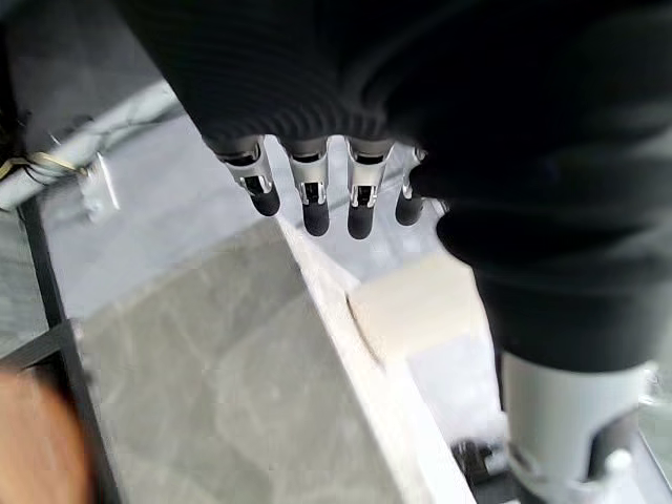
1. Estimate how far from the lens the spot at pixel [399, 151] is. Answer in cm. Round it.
approximately 67 cm
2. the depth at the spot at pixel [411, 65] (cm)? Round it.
approximately 5 cm
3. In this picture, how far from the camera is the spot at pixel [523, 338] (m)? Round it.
approximately 0.07 m
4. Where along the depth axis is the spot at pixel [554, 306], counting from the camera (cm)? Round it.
approximately 6 cm
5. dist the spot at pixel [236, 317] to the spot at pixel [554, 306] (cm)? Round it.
approximately 16 cm
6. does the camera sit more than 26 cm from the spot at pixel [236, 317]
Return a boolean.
false
